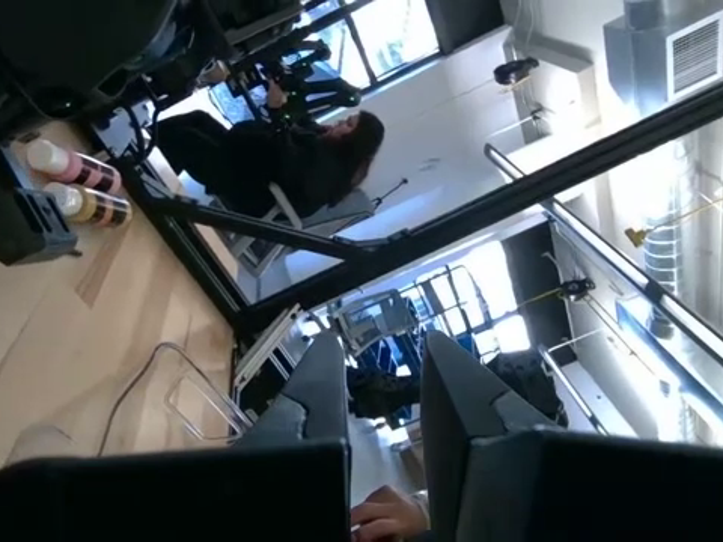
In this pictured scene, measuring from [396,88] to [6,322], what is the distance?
15.024 feet

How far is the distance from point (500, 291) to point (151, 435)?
16.024ft

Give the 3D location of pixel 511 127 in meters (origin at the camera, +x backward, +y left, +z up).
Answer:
(-4.787, -1.431, 1.380)

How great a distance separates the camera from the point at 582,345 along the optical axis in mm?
5118

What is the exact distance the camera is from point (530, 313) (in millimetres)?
5114

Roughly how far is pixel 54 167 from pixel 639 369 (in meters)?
5.12

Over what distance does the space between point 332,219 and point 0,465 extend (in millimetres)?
2231

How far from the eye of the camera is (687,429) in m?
4.10

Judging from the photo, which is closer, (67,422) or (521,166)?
(67,422)

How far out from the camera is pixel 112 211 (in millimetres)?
472

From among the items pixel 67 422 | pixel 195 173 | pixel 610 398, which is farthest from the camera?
pixel 610 398

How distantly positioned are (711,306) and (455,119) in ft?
8.43

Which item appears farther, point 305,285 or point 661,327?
point 661,327

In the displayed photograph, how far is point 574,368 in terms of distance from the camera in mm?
5112

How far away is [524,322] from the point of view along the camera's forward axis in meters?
5.13

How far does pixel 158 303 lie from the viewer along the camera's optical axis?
54.5cm

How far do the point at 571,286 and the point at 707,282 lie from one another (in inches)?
62.34

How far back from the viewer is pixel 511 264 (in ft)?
16.36

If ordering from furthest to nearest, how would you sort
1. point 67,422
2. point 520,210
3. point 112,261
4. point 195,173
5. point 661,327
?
point 661,327 → point 195,173 → point 520,210 → point 112,261 → point 67,422

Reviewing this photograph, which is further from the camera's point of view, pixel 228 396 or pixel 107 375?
pixel 228 396

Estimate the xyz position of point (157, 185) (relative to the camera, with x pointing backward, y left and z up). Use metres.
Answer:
(-0.618, 0.265, 0.111)

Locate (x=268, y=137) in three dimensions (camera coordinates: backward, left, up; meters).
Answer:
(-2.156, 0.415, 0.593)

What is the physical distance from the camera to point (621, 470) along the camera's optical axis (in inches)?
1.53
